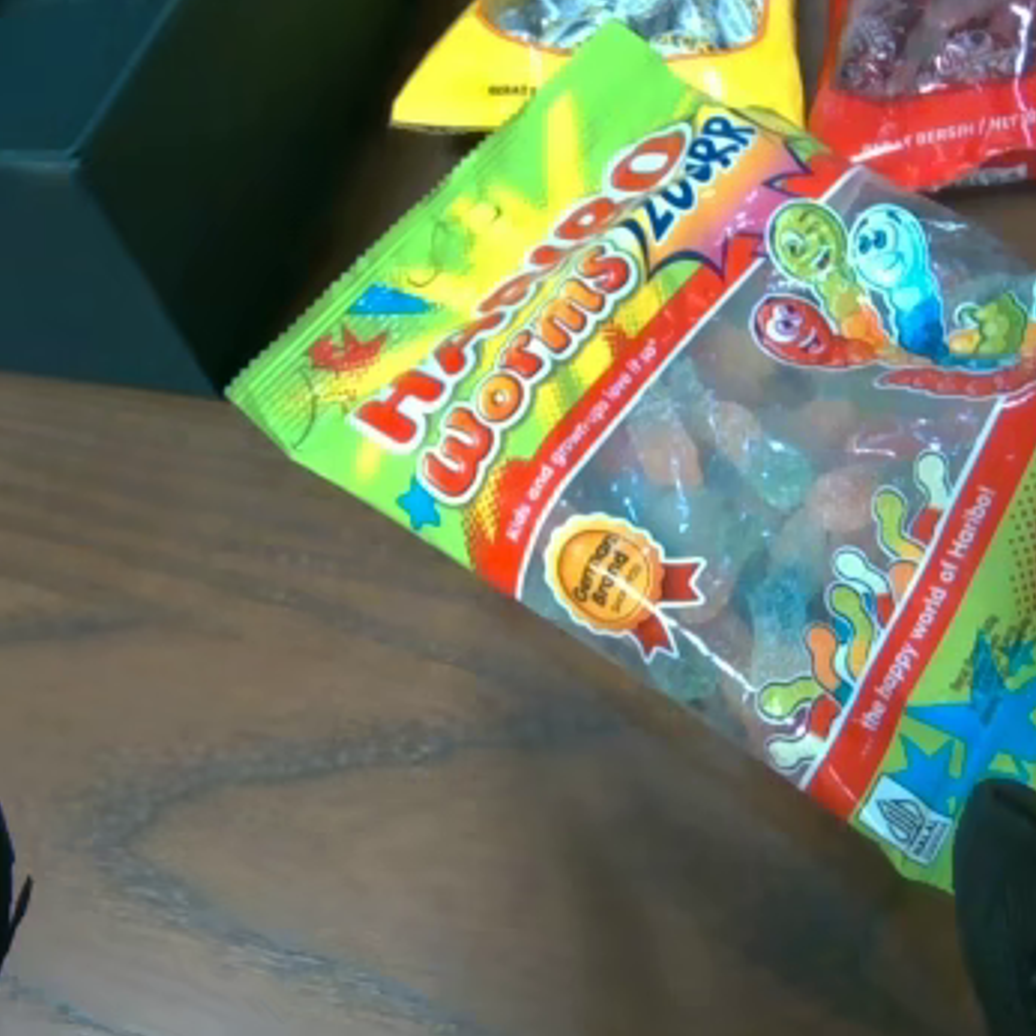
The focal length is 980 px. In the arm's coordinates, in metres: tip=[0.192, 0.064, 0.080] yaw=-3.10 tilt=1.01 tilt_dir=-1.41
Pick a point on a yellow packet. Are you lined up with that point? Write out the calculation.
Yellow packet: at (507, 31)
Where the gripper would land if it went straight down: (561, 980)
Error right in the picture ≈ -0.001 m
Error up in the picture ≈ 0.234 m
Picture right, in the arm's axes = (cos(yaw), sin(yaw)) = (cos(-3.10), sin(-3.10)) = (-0.999, -0.042)
Picture up, in the arm's axes = (-sin(yaw), cos(yaw)) = (0.042, -0.999)
Move = error right · picture right + error up · picture up = -0.001 · (-0.999, -0.042) + 0.234 · (0.042, -0.999) = (0.011, -0.234) m
New position = tip + move = (0.192, 0.064) + (0.011, -0.234) = (0.203, -0.170) m
Distance to move = √(0.011² + (-0.234)²) = 0.234 m
Lined up (within 0.02 m)? 0.234 ≥ 0.02, so no
